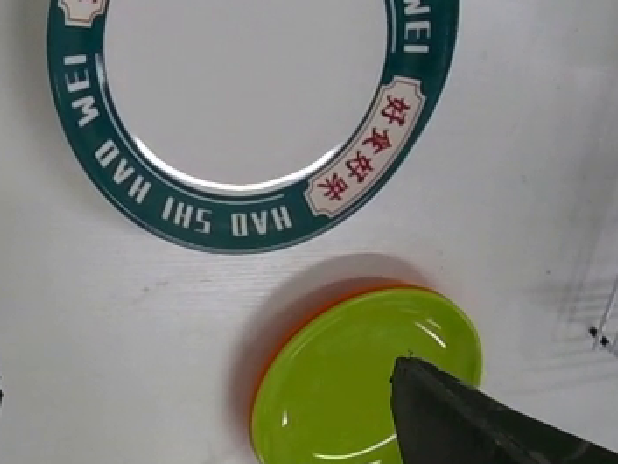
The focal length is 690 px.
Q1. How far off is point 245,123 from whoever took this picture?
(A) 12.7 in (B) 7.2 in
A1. A

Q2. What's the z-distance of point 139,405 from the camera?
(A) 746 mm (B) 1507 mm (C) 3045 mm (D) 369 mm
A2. D

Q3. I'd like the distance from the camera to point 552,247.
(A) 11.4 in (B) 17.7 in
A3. B

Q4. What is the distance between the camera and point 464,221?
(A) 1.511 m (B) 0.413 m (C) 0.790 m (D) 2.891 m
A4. B

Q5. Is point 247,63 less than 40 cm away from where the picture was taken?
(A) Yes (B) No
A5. A

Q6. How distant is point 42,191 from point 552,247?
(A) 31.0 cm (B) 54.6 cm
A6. A

